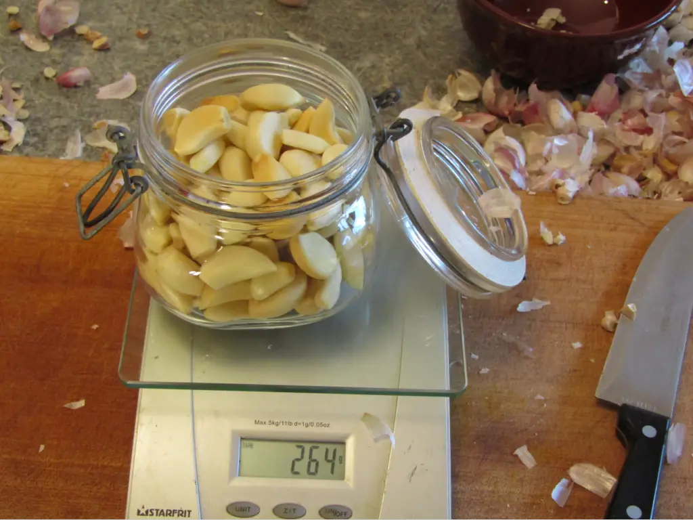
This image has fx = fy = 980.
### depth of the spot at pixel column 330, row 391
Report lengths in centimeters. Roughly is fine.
43 cm

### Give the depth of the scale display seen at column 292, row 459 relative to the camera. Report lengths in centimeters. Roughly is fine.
42 cm

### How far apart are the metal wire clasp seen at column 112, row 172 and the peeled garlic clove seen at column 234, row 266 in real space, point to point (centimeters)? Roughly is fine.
7 cm

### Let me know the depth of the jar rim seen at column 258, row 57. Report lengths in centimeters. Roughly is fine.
45 cm

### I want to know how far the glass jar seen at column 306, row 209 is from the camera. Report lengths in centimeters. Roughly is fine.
39 cm

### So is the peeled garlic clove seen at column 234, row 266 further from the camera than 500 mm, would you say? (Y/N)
N

